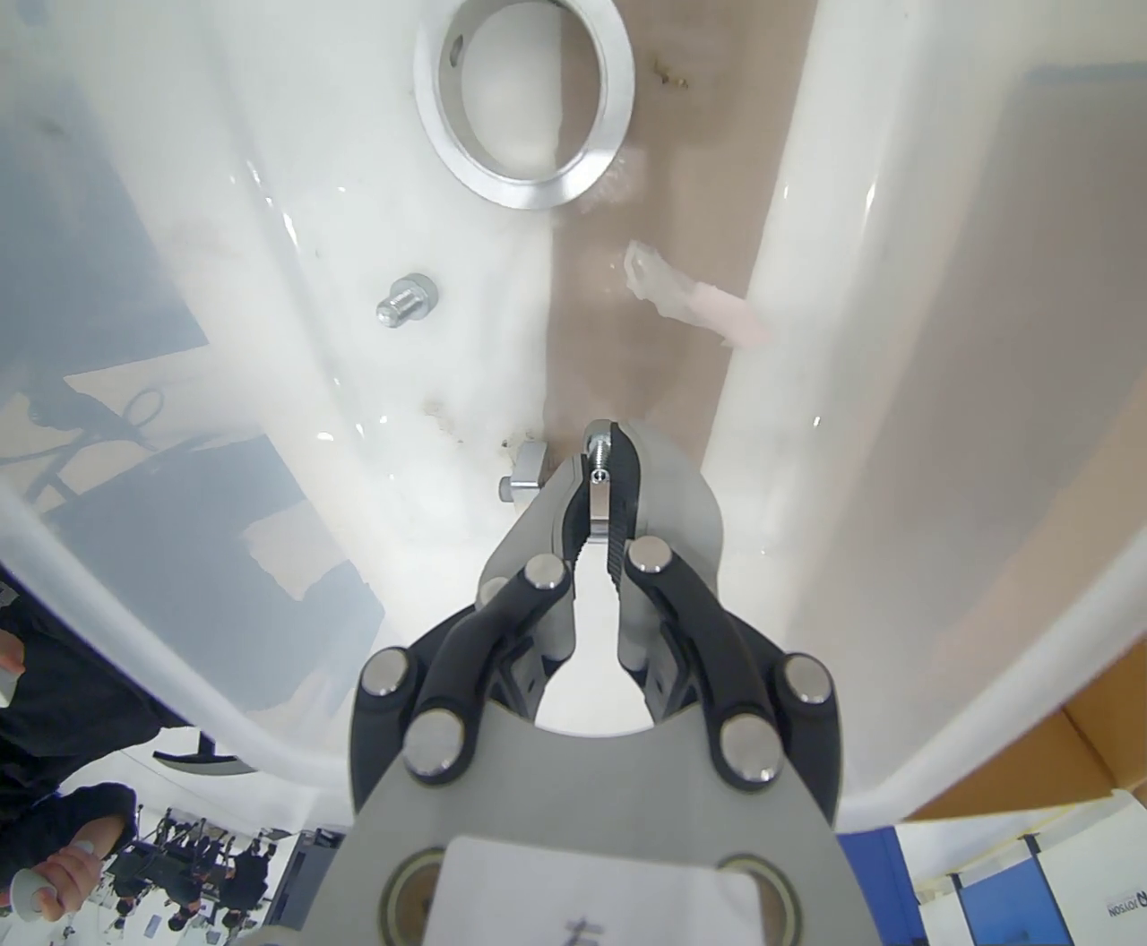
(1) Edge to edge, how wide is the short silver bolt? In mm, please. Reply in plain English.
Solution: In reality, the short silver bolt is 13 mm wide.
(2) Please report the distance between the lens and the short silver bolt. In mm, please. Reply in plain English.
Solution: The range from the camera to the short silver bolt is 125 mm.
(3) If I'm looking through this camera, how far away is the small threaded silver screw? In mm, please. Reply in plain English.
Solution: The camera sees the small threaded silver screw at a depth of 124 mm.
